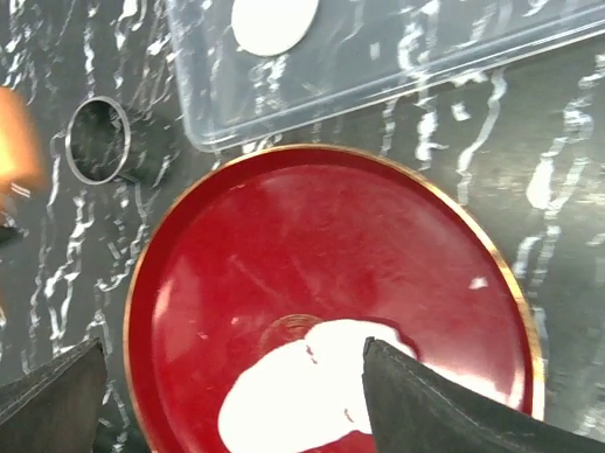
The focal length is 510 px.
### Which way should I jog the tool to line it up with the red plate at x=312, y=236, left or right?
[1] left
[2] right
[2]

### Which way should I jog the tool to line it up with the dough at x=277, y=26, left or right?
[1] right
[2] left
[1]

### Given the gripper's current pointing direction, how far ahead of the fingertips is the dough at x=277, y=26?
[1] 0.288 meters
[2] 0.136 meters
[1]

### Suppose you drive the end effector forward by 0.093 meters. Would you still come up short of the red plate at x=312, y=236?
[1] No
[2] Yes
[2]

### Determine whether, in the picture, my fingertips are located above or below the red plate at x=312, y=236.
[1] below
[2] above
[1]

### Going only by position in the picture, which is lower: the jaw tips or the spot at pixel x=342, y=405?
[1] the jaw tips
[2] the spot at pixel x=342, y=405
[2]

